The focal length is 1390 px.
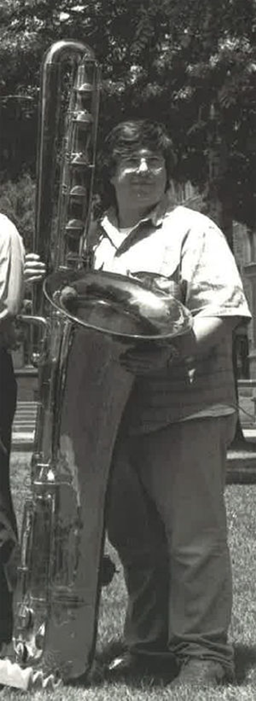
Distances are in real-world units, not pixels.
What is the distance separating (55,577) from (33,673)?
316mm

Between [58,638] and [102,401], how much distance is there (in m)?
0.79

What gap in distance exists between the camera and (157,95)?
1512 cm

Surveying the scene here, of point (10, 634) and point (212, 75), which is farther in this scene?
point (212, 75)

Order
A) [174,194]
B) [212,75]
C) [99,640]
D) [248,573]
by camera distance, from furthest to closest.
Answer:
[212,75], [174,194], [248,573], [99,640]

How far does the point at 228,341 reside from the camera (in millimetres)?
4754

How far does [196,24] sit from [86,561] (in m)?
10.2

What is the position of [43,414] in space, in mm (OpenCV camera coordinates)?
(-283, 216, 4672)

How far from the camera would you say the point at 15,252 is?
15.6ft

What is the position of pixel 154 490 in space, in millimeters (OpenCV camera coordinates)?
(91, 476, 4723)

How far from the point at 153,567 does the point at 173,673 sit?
1.24ft

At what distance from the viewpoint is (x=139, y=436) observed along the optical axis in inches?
186

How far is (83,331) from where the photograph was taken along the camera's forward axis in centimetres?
454

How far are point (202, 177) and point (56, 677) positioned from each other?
41.4ft

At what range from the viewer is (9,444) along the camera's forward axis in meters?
4.85

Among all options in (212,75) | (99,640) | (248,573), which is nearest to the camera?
(99,640)

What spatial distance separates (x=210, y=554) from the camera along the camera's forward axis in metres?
4.64

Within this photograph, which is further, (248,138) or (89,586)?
(248,138)

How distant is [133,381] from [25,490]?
121 cm

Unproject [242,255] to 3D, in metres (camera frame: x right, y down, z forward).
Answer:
(4.04, -3.35, 49.22)

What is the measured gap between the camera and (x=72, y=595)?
4.61 meters

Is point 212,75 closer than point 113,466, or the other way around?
point 113,466

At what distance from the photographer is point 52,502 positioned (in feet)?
15.2
